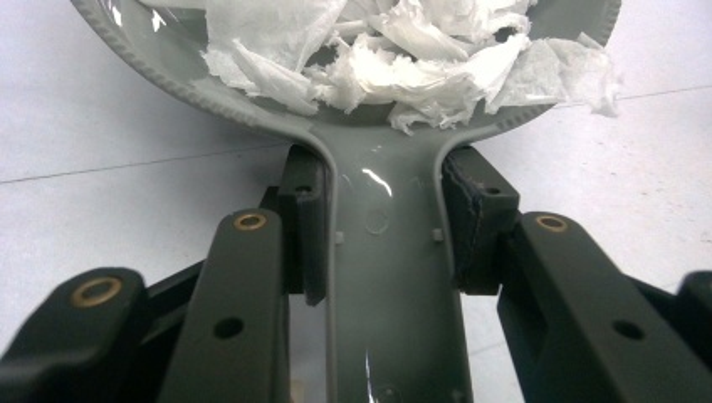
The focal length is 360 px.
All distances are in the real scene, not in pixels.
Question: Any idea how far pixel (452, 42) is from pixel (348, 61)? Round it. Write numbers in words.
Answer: three centimetres

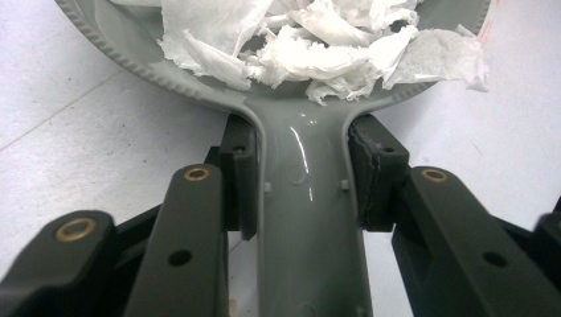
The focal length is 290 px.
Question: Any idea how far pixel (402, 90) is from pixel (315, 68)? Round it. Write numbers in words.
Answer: three centimetres

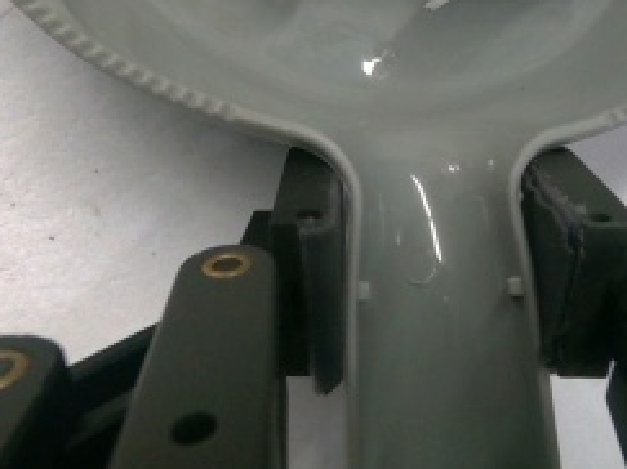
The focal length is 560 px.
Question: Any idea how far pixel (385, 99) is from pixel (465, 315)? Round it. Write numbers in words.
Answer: five centimetres

